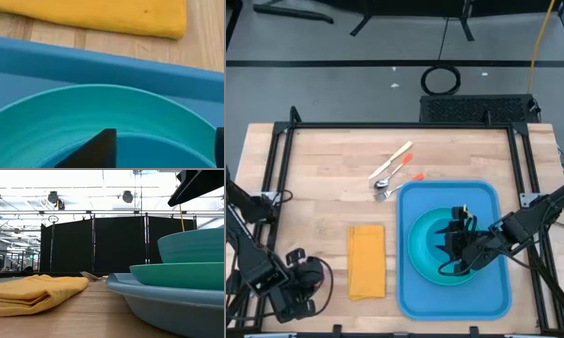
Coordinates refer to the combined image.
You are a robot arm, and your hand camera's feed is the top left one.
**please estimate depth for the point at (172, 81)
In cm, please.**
28.0 cm

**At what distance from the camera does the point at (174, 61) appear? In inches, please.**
12.2 in

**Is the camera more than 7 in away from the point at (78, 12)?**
Yes

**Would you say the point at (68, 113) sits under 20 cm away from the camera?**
No

